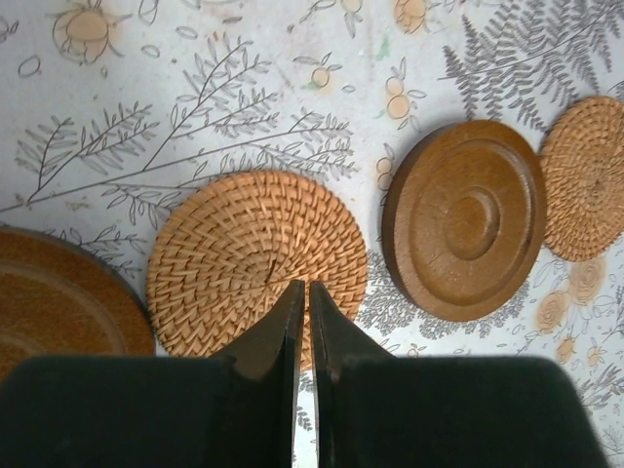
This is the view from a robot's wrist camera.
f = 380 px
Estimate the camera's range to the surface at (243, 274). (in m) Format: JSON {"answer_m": 0.158}
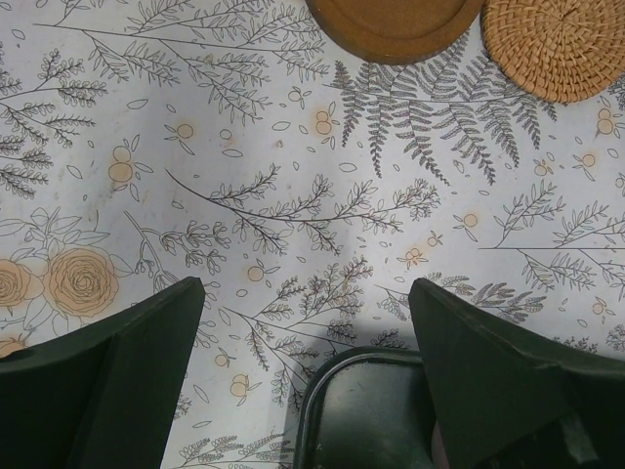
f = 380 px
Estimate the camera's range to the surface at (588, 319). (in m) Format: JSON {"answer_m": 0.246}
